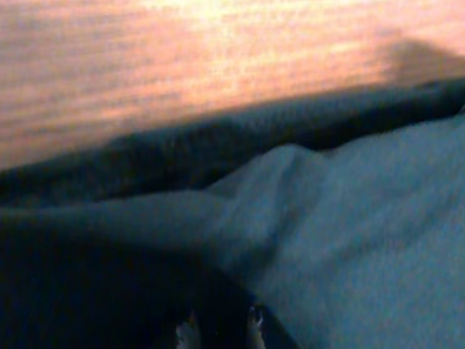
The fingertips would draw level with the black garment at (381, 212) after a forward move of 4.9cm.
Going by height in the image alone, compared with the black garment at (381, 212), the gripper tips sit lower.
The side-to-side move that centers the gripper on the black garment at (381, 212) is 5.8cm to the right.
